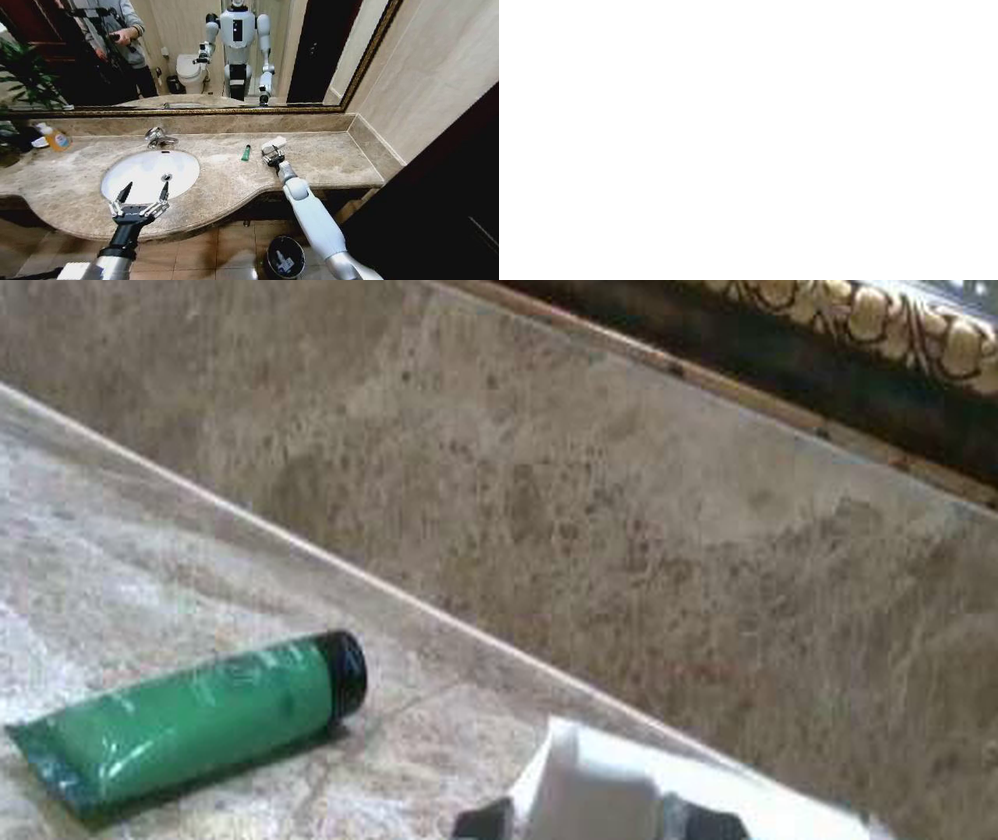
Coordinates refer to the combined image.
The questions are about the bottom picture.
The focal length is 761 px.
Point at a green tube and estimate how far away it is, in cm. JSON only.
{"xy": [181, 719], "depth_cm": 22.3}
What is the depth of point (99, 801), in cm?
20.0
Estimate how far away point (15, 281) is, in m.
0.461
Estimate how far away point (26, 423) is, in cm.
44.3
